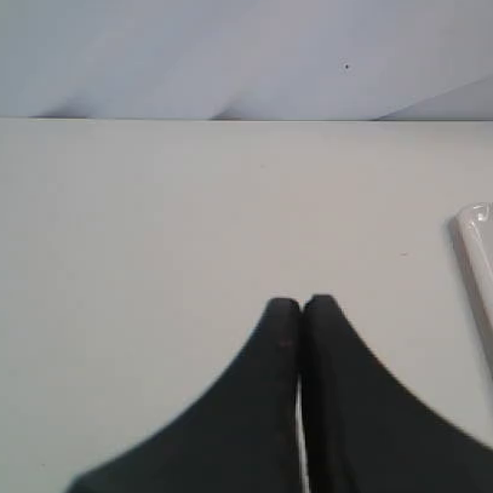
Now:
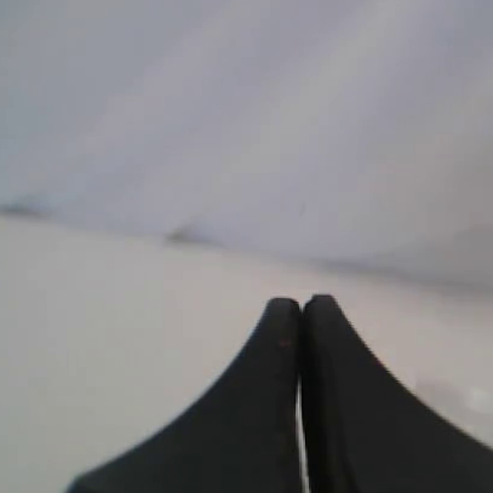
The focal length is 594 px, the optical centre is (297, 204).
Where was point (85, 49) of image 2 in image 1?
out of view
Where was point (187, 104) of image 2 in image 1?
out of view
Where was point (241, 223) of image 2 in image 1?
[280, 94]
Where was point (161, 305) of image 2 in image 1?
[212, 185]
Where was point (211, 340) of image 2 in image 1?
[265, 213]
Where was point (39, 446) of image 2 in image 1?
[114, 324]
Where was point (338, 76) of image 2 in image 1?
out of view
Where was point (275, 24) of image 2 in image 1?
out of view
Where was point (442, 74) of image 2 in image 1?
out of view
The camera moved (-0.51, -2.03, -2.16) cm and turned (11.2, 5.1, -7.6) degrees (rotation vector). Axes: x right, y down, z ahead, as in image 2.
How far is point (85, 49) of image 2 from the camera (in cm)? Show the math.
Match in image 1: out of view, so can't triangulate
Depth by eye ~ 65.1 cm
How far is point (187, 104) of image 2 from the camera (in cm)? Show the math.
Match in image 1: out of view, so can't triangulate
Depth by eye ~ 67.0 cm
